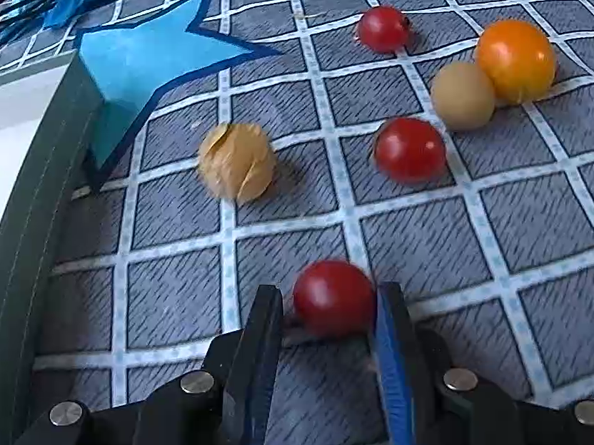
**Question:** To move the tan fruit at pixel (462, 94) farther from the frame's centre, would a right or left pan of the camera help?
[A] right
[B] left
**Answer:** [B]

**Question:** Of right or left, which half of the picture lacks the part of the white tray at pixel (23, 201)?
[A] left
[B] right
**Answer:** [B]

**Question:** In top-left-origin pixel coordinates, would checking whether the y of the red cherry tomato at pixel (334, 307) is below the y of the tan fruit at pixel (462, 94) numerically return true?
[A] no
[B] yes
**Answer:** [A]

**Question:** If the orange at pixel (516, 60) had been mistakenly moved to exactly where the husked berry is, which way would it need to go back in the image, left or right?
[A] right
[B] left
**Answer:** [A]

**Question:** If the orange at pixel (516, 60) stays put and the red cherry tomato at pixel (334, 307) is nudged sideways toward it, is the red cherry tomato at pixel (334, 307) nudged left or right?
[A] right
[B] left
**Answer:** [A]

